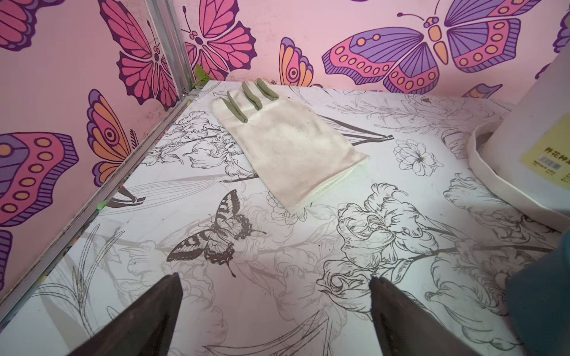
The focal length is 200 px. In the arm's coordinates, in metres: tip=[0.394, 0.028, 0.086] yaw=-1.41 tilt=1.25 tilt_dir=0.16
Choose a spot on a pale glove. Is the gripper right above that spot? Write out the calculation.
Pale glove: pixel (287, 148)
Going straight down, the gripper lands at: (277, 324)
Gap right in the picture ≈ 0.015 m
Gap up in the picture ≈ 0.185 m
Picture right, in the arm's axes = (cos(yaw), sin(yaw)) = (cos(-1.41), sin(-1.41)) = (0.160, -0.987)
Picture up, in the arm's axes = (-sin(yaw), cos(yaw)) = (0.987, 0.160)
Move = gap right × picture right + gap up × picture up = 0.015 × (0.160, -0.987) + 0.185 × (0.987, 0.160) = (0.185, 0.015) m
New position = tip + move = (0.394, 0.028) + (0.185, 0.015) = (0.579, 0.043) m
Distance to move = √(0.185² + 0.015²) = 0.186 m
Lined up (within 0.02 m)? 0.186 ≥ 0.02, so no
